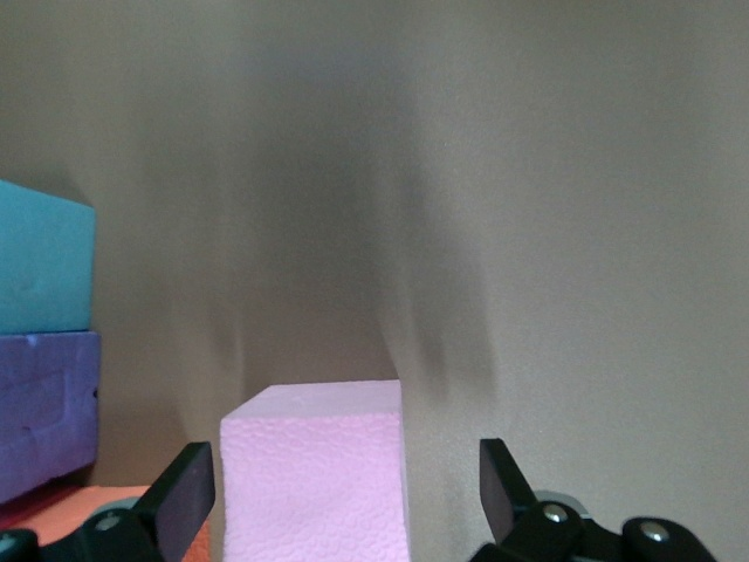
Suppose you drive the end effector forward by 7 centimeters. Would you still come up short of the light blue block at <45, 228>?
nope
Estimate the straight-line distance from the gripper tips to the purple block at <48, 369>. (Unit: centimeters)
12.8 centimeters
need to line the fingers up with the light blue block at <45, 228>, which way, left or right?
left
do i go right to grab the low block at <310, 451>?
nope
